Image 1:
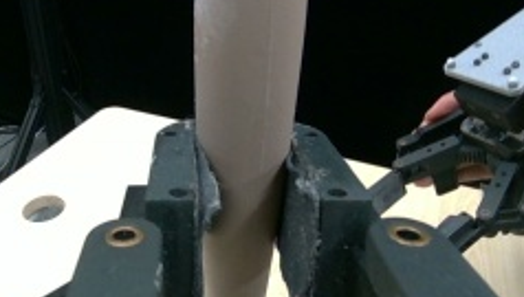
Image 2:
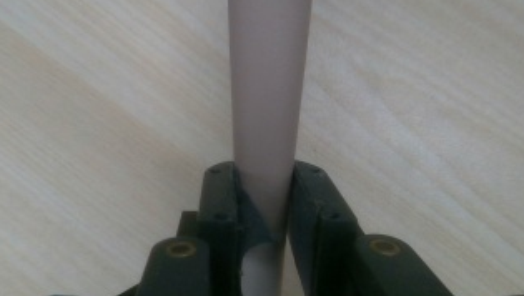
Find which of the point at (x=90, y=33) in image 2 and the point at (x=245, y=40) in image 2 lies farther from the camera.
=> The farther one is the point at (x=90, y=33) in image 2.
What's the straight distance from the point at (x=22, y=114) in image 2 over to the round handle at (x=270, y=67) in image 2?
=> Approximately 12.6 centimetres.
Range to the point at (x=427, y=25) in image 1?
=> It's about 110.9 centimetres away.
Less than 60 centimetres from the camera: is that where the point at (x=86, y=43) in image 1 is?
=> nope
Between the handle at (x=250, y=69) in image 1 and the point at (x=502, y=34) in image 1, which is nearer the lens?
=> The nearer one is the handle at (x=250, y=69) in image 1.
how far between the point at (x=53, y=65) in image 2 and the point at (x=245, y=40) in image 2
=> Around 11.3 centimetres.
